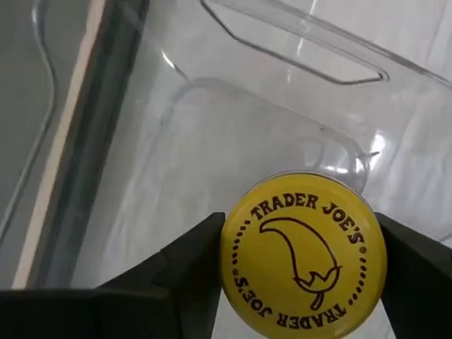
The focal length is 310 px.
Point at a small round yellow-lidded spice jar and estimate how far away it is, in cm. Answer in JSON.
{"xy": [302, 253], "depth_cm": 8.2}
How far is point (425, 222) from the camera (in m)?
0.208
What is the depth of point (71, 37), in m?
0.201
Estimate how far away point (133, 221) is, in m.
0.215
